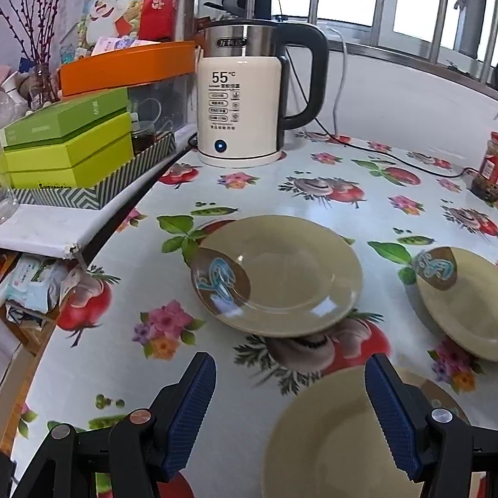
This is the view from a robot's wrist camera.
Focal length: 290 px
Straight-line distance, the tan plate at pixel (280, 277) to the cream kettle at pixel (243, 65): 0.303 meters.
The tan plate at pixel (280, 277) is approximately 0.147 meters in width.
